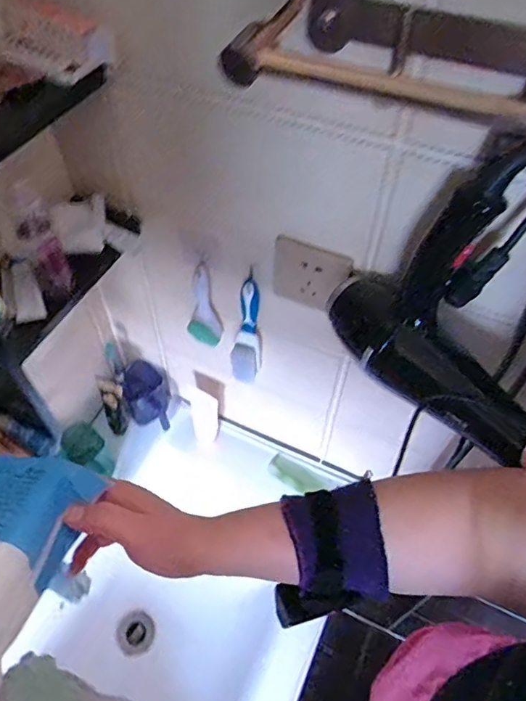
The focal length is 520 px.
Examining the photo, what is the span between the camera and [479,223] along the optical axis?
397 millimetres

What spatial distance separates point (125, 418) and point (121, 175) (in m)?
0.480

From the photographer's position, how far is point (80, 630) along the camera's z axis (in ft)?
2.798

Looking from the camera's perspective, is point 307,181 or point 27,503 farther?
point 307,181

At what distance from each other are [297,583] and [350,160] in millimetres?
349

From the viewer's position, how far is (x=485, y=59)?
0.337 metres

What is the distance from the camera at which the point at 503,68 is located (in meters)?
0.339

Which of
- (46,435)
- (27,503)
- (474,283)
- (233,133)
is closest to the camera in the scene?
(27,503)

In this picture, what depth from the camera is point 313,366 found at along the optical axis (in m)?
0.715

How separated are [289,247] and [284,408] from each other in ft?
1.139

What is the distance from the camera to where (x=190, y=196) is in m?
0.567

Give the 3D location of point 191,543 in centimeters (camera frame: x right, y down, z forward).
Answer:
(-5.2, 13.9, 38.2)

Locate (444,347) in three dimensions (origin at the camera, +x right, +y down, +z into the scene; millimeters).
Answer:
(159, -3, 463)

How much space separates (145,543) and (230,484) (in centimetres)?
56.1

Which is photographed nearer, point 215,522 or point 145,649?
point 215,522

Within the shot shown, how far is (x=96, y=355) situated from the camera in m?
0.821

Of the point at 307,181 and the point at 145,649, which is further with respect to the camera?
the point at 145,649

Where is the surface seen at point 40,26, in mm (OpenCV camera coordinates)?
(-202, -295, 457)

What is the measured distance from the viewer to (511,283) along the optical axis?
0.475m

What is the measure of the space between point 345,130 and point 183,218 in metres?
0.238

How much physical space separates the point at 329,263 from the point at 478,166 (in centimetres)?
17.7

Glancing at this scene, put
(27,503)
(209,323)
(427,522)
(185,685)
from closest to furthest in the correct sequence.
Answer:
1. (27,503)
2. (427,522)
3. (209,323)
4. (185,685)

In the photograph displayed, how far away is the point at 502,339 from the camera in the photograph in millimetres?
524
